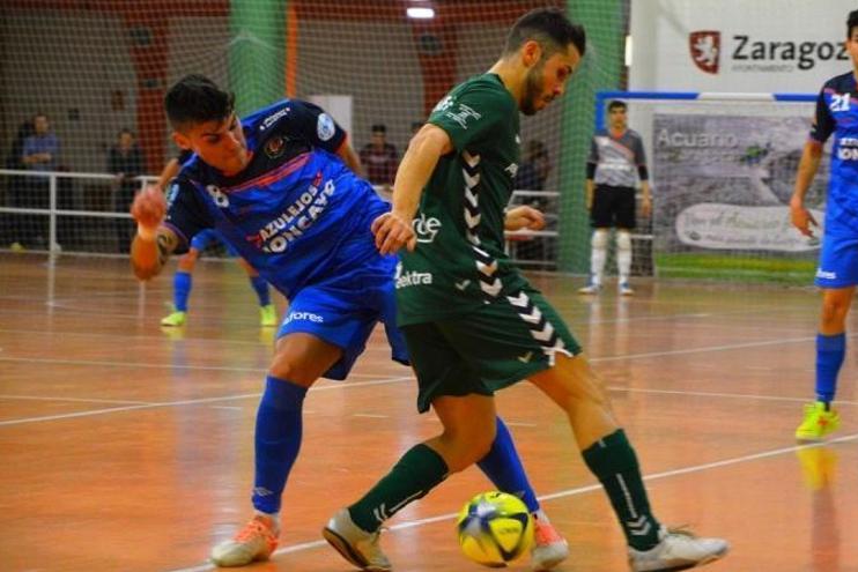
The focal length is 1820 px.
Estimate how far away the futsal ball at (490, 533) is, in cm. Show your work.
Edges: (455, 529), (534, 529)
Physical span ≈ 25.4 cm
Span in the image = 534 - 455 = 79 px
Distance = focal length * physical span / span in the image = 1820 * 25.4 / 79 = 585.2 cm
